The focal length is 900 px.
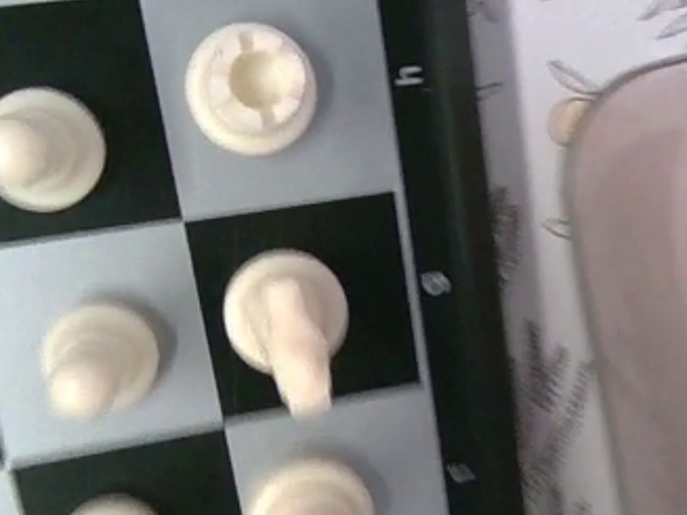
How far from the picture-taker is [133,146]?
0.135m

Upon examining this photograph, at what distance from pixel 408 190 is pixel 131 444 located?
0.057 m

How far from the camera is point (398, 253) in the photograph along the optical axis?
0.463 ft

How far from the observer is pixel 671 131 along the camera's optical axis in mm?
121

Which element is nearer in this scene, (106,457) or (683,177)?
(683,177)

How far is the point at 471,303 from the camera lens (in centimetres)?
14.3

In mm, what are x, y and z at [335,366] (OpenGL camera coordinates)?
(-1, -17, -142)

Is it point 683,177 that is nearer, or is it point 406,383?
point 683,177

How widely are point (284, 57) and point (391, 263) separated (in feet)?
0.111

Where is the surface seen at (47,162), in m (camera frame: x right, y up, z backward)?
(-0.039, 0.012, -0.128)

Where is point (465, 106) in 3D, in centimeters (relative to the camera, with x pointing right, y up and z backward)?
(1.9, 2.3, -14.0)

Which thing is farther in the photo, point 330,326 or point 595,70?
point 595,70

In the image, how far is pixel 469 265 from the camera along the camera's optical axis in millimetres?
142

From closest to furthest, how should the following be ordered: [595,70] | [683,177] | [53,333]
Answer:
[683,177] → [53,333] → [595,70]

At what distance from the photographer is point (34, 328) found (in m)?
0.137

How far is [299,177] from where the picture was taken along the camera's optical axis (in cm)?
13.8

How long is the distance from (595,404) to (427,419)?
0.040 metres

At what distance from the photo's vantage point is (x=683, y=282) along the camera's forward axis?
117 mm

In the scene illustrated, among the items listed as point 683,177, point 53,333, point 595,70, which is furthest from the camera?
point 595,70

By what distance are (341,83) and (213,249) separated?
3.1 centimetres

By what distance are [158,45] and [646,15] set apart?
3.28 inches

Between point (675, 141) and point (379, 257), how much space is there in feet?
0.155

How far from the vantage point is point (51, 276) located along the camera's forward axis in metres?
0.136
